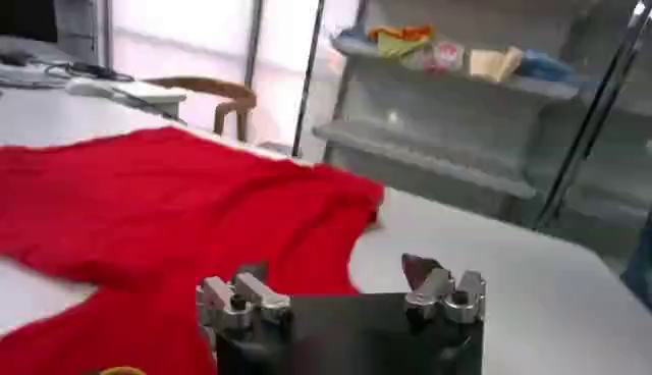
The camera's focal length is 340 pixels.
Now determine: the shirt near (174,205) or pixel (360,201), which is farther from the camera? pixel (360,201)
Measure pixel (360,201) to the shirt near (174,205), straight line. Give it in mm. 226 millimetres
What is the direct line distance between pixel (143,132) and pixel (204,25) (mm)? 2016 millimetres
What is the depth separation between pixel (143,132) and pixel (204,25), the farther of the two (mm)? 1665 millimetres
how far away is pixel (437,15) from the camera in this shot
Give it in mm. 1183 millimetres
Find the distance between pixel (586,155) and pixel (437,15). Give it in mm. 681 millimetres
